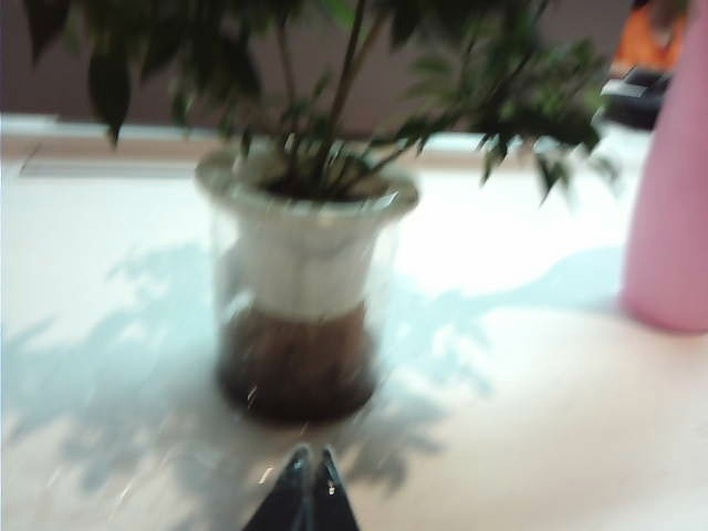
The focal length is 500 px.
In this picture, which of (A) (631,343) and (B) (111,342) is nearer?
(B) (111,342)

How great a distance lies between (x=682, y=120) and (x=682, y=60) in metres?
0.038

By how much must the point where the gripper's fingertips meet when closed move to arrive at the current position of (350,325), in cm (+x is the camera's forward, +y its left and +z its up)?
(17.5, -0.2, 0.6)

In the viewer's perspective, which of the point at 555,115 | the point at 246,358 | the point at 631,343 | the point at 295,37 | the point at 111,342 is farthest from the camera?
the point at 295,37

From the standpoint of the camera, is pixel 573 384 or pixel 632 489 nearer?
pixel 632 489

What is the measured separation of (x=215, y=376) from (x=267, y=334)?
0.234 ft

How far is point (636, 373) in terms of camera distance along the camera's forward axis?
36.5 centimetres

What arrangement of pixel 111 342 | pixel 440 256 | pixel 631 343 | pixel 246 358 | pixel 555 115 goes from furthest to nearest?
pixel 440 256 > pixel 631 343 > pixel 111 342 > pixel 246 358 > pixel 555 115

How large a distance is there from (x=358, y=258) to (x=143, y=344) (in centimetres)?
17.4

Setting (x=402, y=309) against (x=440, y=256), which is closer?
(x=402, y=309)

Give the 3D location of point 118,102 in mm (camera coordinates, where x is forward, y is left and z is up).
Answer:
(171, 83, 56)

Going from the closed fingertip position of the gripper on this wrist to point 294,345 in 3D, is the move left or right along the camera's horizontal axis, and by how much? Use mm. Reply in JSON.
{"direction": "left", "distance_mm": 27}

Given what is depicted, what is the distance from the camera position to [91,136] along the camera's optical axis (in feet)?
2.094

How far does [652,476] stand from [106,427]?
0.994 feet

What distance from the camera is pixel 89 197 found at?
0.498 metres

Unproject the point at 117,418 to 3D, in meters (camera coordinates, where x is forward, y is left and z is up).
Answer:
(0.276, 0.134, -0.083)

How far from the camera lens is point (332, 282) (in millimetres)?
247

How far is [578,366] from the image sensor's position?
36.3cm

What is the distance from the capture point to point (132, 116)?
2.237ft

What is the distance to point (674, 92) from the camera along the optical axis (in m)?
0.343

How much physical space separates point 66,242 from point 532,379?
38.4cm

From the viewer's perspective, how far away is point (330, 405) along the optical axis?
0.928 feet

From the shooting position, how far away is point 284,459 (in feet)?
0.873

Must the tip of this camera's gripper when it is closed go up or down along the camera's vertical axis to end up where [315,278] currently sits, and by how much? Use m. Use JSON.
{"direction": "up", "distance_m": 0.032}

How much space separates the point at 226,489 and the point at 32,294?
0.220 m

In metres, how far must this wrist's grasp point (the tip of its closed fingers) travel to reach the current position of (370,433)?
0.202

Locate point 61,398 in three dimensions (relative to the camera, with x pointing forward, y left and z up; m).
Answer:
(0.282, 0.169, -0.074)
